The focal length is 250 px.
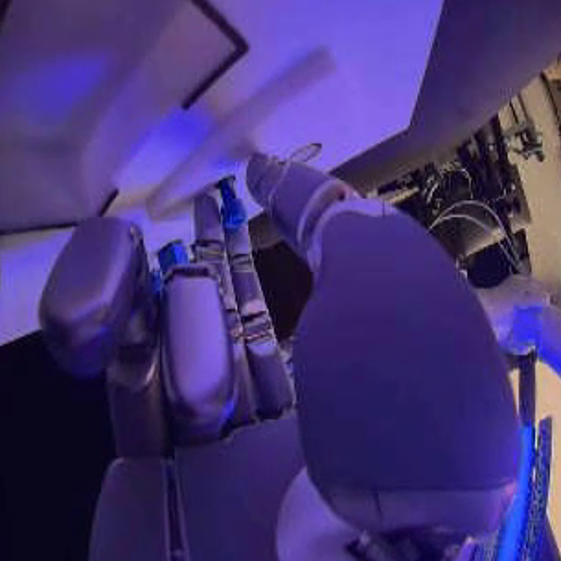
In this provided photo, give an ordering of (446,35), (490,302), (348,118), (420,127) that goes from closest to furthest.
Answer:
(446,35)
(348,118)
(420,127)
(490,302)

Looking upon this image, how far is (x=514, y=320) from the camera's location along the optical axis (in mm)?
332

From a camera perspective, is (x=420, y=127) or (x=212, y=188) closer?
(x=212, y=188)

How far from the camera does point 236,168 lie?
0.408 feet

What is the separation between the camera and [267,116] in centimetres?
9.6

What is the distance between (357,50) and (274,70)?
3.6 centimetres

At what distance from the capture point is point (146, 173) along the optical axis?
91 mm

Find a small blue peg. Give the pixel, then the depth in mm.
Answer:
(232,205), 128 mm

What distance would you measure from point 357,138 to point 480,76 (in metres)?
0.119

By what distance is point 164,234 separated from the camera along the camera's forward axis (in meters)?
0.159

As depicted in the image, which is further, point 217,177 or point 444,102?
point 444,102

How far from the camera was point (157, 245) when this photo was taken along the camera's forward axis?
172 millimetres

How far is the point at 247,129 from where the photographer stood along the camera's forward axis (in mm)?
98

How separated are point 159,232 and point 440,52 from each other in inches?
7.50

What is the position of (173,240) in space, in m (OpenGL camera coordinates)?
(-0.081, 0.024, -0.177)

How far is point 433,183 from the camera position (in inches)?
45.76

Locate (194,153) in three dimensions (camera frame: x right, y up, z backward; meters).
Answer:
(-0.037, 0.042, -0.096)

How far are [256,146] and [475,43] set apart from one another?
13.7 centimetres
